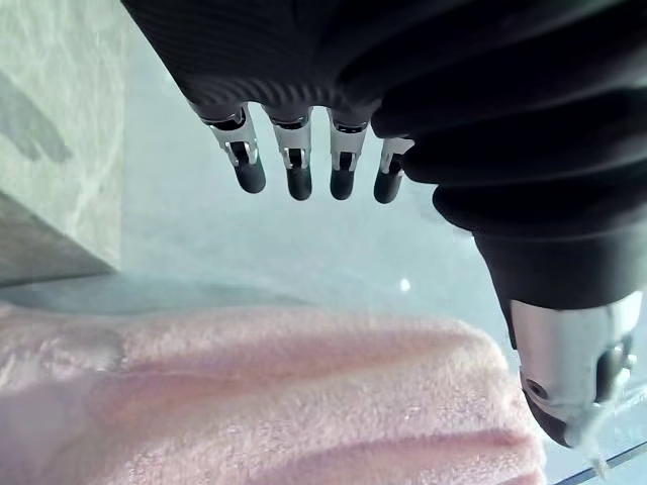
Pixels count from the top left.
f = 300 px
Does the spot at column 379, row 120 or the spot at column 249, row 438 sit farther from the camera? the spot at column 249, row 438
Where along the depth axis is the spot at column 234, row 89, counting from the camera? 7.5 centimeters
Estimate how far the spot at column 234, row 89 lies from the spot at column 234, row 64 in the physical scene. 1.1 centimeters
